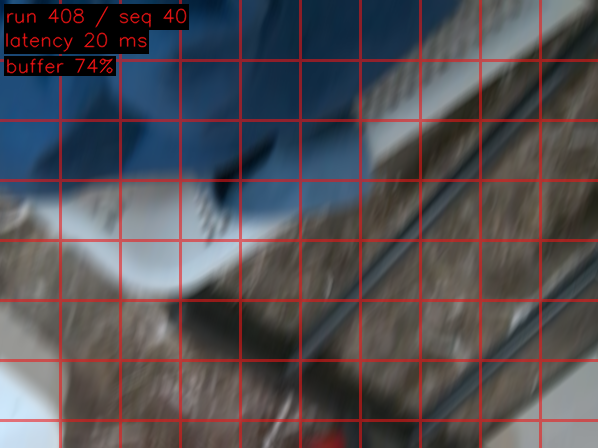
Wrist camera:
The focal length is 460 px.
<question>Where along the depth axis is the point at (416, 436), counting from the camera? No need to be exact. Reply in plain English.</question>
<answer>Around 18 in.</answer>
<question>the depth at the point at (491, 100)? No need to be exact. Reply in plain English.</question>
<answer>Depth: 14 in.</answer>
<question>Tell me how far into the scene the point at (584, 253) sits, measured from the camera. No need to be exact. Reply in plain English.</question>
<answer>Roughly 17 in.</answer>
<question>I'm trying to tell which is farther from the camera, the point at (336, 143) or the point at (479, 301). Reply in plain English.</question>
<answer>The point at (479, 301).</answer>
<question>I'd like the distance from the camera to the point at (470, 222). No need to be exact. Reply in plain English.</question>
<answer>It's about 16 in away.</answer>
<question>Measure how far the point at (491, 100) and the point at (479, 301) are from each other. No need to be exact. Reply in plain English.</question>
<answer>About 7 in apart.</answer>
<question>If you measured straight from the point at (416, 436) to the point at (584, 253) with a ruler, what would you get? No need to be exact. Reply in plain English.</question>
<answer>Best guess: 9 in.</answer>
